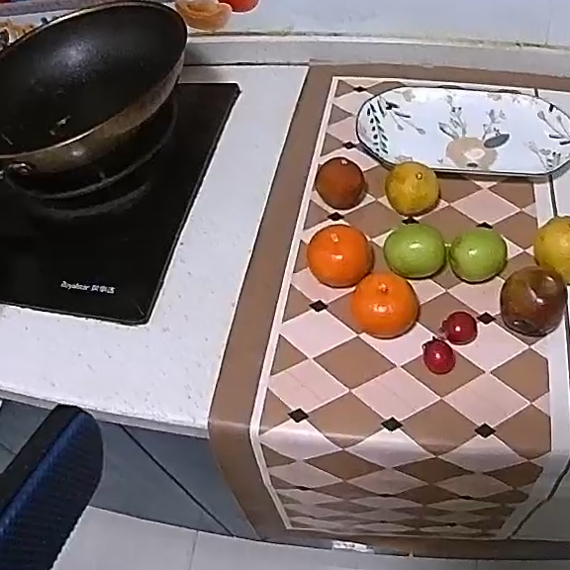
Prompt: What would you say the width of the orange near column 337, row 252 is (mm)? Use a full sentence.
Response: To grasp the orange near column 337, row 252, the gripper must open about 67 mm.

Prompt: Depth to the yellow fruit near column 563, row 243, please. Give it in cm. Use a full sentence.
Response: From the lens, the yellow fruit near column 563, row 243 is about 59.0 cm away.

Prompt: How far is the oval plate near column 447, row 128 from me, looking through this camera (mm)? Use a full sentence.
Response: The distance from the camera to the oval plate near column 447, row 128 is 772 mm.

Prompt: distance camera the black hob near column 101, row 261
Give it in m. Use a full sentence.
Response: The estimated depth of the black hob near column 101, row 261 from the camera is 0.651 m.

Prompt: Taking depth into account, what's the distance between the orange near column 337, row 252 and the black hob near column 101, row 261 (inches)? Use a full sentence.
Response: The Euclidean distance from the orange near column 337, row 252 to the black hob near column 101, row 261 measures 10.9 in.

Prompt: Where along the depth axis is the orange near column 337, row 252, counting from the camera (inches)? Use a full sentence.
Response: In this image, the depth of the orange near column 337, row 252 is roughly 23.7 in.

